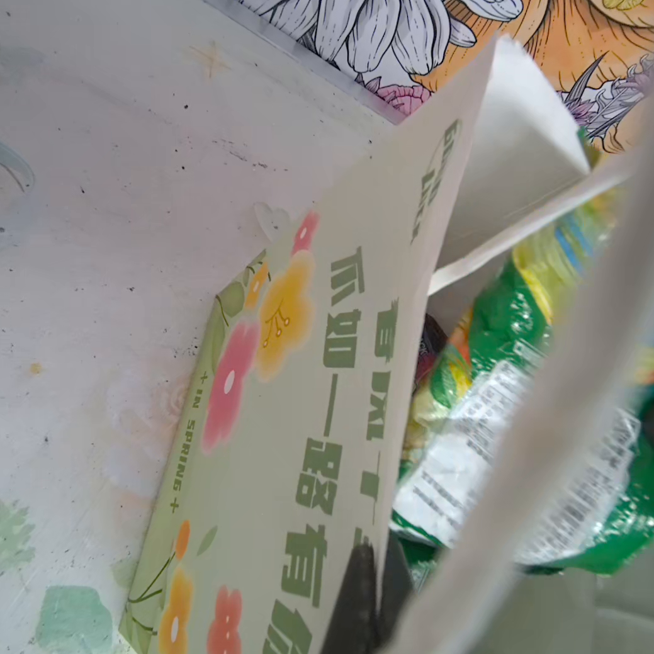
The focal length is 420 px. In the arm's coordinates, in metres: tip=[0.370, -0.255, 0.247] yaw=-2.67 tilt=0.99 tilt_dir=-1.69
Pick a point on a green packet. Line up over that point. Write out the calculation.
Green packet: pixel (625, 498)
Going straight down, the gripper lands at: (304, 556)
Error right in the image ≈ 0.092 m
Error up in the image ≈ 0.011 m
Image right, in the arm's axes = (cos(yaw), sin(yaw)) = (cos(-2.67), sin(-2.67)) = (-0.891, -0.454)
Image up, in the arm's axes = (-sin(yaw), cos(yaw)) = (0.454, -0.891)
Move = error right * image right + error up * image up = 0.092 * (-0.891, -0.454) + 0.011 * (0.454, -0.891) = (-0.077, -0.052) m
Goal = tip + move = (0.370, -0.255) + (-0.077, -0.052) = (0.293, -0.307) m
Length of the move = sqrt((-0.077)^2 + (-0.052)^2) = 0.093 m
Lined up before moving (within 0.02 m)? 0.093 >= 0.02, so no
